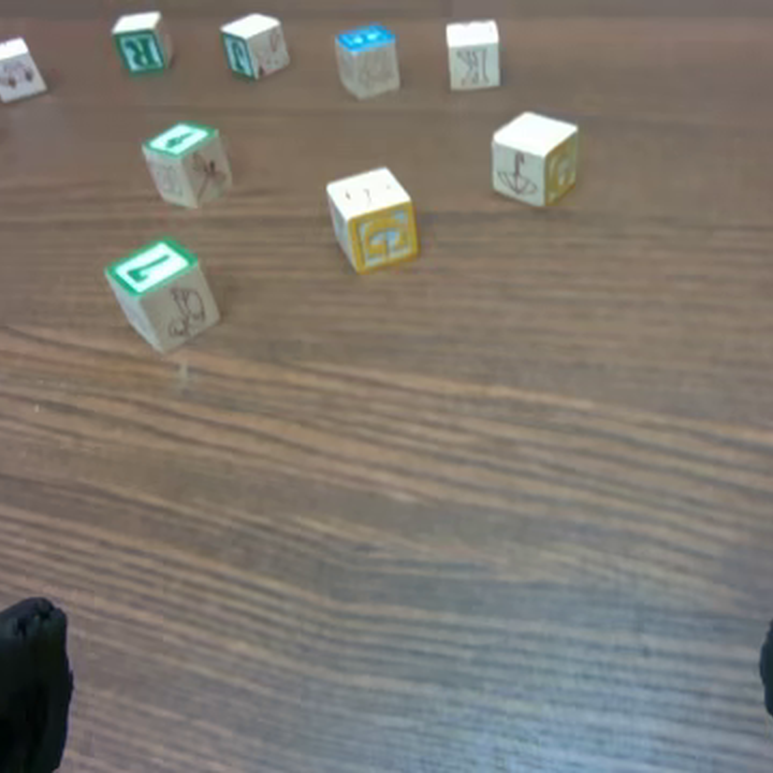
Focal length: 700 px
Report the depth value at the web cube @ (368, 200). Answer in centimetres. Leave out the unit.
29.8
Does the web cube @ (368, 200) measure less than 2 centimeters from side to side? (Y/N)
N
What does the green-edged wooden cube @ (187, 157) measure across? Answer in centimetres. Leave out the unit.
4.0
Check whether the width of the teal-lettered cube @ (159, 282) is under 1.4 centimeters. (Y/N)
N
